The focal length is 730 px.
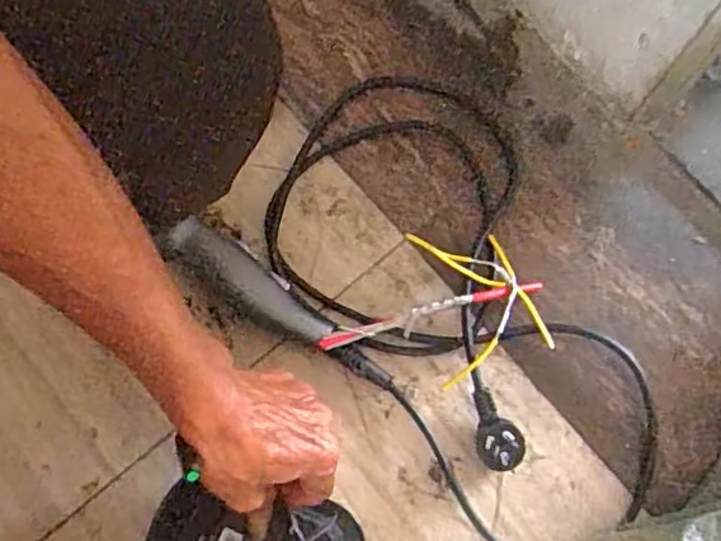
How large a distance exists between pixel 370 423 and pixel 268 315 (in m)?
0.107

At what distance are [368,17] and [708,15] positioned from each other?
0.913 feet

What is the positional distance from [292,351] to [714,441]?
308mm

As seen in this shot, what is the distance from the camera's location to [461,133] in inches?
22.95

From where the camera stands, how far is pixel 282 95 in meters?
0.594

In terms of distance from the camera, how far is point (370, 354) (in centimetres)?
52.9

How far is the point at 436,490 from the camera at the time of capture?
513mm

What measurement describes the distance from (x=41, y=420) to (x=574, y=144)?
1.489 ft

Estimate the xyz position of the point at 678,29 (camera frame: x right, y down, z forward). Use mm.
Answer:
(199, -151, 458)

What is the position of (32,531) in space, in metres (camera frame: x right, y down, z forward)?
(-0.228, 0.181, 0.508)

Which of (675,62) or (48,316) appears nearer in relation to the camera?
(675,62)

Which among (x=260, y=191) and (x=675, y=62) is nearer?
(x=675, y=62)

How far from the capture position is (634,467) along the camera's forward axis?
20.55 inches

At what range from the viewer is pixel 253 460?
1.307 ft

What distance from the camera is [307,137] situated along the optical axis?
0.586 metres

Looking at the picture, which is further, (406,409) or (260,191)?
(260,191)

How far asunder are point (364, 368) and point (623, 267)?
21.2 centimetres

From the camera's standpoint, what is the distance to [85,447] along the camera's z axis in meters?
0.523

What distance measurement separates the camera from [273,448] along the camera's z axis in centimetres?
40.4

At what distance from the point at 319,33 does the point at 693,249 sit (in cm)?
34.5

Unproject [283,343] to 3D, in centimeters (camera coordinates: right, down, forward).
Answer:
(-5.6, 5.3, 53.3)
